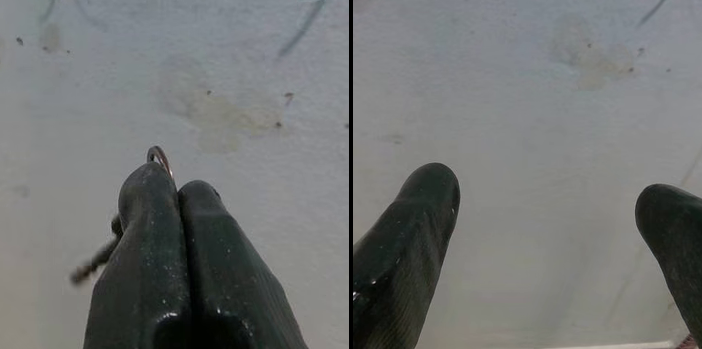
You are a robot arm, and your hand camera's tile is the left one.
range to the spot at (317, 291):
36.7 centimeters
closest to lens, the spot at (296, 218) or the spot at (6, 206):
The spot at (296, 218)
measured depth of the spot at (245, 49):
32.5 centimeters
